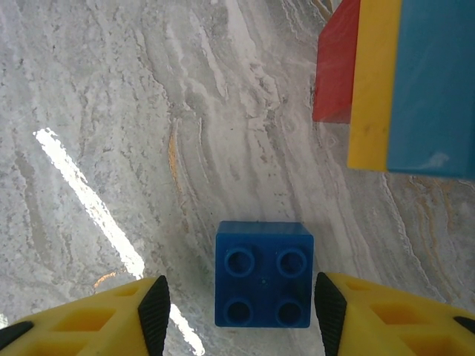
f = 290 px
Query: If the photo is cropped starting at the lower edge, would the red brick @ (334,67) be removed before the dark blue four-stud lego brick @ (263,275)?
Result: No
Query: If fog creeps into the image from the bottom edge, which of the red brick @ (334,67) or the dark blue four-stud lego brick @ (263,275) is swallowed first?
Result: The dark blue four-stud lego brick
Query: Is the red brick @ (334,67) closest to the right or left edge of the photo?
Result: Right
